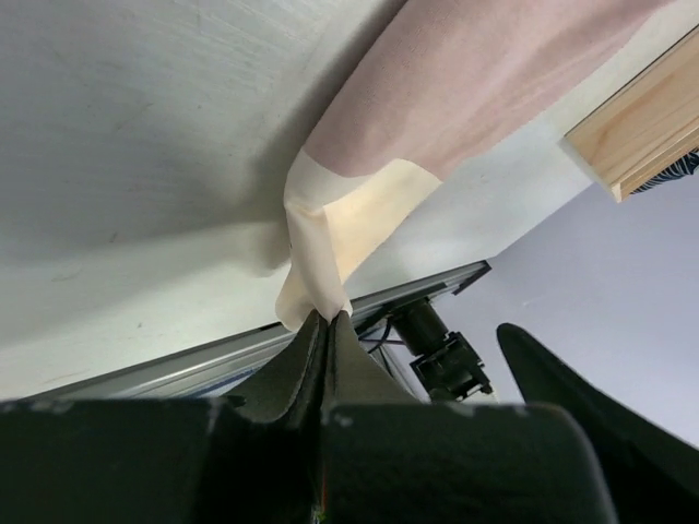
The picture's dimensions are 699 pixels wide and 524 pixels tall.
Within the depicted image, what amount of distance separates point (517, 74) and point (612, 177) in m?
0.210

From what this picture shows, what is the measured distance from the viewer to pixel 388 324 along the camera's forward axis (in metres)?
0.558

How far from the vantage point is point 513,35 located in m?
0.106

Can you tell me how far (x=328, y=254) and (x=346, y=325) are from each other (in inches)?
1.01

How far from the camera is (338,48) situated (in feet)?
0.331

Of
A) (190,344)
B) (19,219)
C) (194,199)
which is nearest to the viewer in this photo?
(19,219)

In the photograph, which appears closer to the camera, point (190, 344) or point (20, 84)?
point (20, 84)

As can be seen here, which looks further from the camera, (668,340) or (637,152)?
(668,340)

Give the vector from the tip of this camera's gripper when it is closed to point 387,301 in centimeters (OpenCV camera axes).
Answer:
(4.9, 2.2, 33.1)

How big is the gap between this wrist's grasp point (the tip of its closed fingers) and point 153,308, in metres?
0.069

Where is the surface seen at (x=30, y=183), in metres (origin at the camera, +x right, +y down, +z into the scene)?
(-0.062, -0.016, 0.084)

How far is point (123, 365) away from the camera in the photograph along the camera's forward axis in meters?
0.192

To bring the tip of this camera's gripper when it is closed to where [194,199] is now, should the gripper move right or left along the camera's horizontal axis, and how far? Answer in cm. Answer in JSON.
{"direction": "left", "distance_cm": 3.7}

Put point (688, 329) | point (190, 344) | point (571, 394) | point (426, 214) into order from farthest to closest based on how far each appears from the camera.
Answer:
point (688, 329), point (426, 214), point (190, 344), point (571, 394)

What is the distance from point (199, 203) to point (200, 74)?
4.4 cm

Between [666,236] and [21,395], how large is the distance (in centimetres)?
83.2

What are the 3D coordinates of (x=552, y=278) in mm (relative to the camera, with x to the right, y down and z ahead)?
(378, 22, 788)

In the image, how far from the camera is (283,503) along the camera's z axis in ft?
0.207

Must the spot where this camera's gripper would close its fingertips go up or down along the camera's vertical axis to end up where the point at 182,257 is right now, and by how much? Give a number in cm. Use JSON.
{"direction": "up", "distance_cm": 2.0}

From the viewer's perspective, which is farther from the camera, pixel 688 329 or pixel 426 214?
pixel 688 329

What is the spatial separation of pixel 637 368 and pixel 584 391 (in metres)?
0.687

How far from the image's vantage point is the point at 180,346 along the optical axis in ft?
0.705

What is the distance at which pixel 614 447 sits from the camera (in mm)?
172

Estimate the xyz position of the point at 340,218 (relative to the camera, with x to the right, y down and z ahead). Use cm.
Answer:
(-0.3, -1.7, 15.4)

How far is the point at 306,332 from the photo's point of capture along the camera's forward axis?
0.117 metres

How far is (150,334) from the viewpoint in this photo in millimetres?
181
